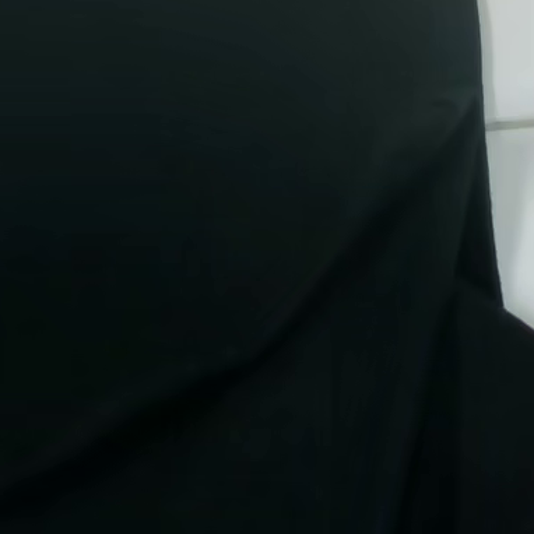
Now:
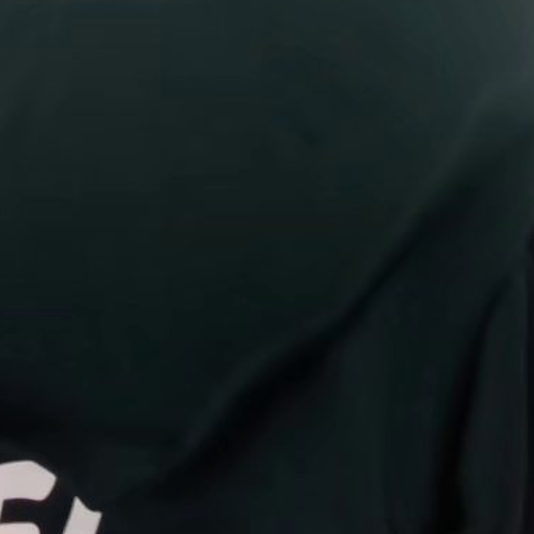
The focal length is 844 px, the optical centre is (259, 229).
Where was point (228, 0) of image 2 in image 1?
[143, 217]
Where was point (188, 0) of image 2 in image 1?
[90, 208]
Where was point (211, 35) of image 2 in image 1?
[118, 258]
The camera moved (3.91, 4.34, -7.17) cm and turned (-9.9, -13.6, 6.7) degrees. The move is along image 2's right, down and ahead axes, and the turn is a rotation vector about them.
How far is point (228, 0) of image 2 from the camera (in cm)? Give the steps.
In image 1: (143, 217)
Lens distortion: small
With the camera's turn undone = (143, 217) rotated by (9.9, 13.6, -6.7) degrees = (335, 71)
Parallax in x = 335 − 228 = 107 px
Pixels from centre = 335 − 259 = 76 px
Depth = (focal length × move right − pixels from centre × move ahead) ÷ parallax = (844 × 3.91 − 76 × (-7.17)) ÷ 107 = (3300.04 − (-544.92)) ÷ 107 = 3844.96 ÷ 107 = 35.9 cm
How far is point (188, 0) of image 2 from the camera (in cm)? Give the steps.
In image 1: (90, 208)
Lens distortion: small
With the camera's turn undone = (90, 208) rotated by (9.9, 13.6, -6.7) degrees = (282, 70)
Parallax in x = 282 − 188 = 94 px
Pixels from centre = 282 − 259 = 23 px
Depth = (focal length × move right − pixels from centre × move ahead) ÷ parallax = (844 × 3.91 − 23 × (-7.17)) ÷ 94 = (3300.04 − (-164.91)) ÷ 94 = 3464.95 ÷ 94 = 36.9 cm
